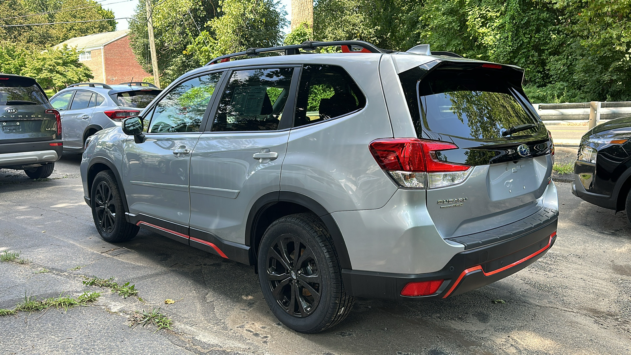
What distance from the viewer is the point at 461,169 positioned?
2793 millimetres

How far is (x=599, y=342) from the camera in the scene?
124 inches

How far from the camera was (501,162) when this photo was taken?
3014 mm

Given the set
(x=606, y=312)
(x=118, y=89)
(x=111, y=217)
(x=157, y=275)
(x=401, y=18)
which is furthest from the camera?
(x=401, y=18)

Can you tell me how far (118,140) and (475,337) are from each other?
148 inches

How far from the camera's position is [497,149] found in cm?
298

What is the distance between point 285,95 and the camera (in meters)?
3.46

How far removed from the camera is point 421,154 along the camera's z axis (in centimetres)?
270

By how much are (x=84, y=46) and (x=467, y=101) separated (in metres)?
56.4

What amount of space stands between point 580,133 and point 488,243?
11.0m

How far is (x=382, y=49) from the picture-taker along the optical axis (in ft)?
11.2

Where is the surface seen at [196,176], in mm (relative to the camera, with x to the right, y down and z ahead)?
(-930, -5, 3926)

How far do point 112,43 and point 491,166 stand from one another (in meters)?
54.5

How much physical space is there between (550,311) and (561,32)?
1903cm

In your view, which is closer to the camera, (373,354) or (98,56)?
(373,354)

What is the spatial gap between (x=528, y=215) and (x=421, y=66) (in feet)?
4.08

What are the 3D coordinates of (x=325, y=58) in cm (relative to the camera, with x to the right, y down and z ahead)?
(7, -78, 325)

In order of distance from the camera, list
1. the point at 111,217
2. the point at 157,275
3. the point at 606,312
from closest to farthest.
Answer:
the point at 606,312
the point at 157,275
the point at 111,217

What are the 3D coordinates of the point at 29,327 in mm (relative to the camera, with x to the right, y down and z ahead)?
(-1939, 1021, 3395)

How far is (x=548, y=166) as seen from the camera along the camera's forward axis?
3533mm

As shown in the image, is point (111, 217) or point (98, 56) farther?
point (98, 56)

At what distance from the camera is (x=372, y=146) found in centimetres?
280

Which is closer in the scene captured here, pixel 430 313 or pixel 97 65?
pixel 430 313
